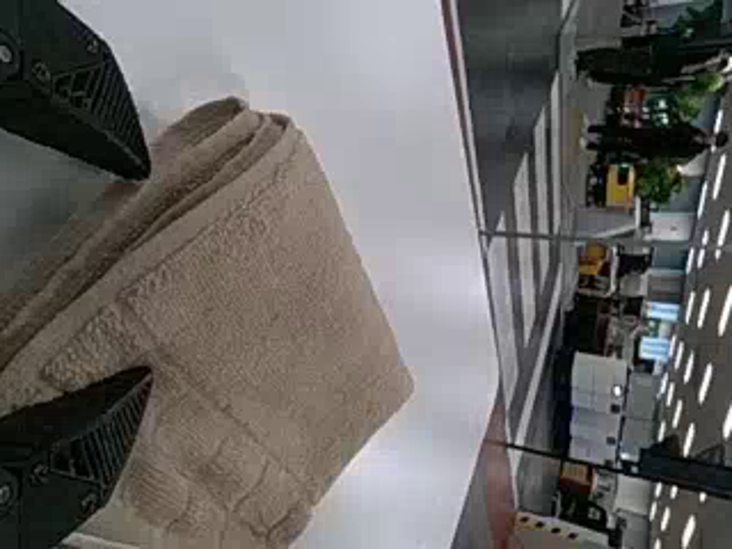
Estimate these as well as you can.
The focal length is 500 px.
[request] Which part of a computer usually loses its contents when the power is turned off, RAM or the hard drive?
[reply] RAM
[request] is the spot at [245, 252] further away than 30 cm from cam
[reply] No.
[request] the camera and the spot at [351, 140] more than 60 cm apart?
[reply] No.
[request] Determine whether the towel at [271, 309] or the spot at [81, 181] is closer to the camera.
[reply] The spot at [81, 181].
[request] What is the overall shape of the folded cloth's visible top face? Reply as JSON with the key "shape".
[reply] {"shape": "rectangular"}
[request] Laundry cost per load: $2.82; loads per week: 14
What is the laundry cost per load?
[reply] The laundry cost is $2.82 per load.
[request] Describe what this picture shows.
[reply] A folded brown towel lies on a white surface between two black gripper fingers, with a large indoor space and people in the background, seen sideways.
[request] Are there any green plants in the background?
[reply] Yes, there are.
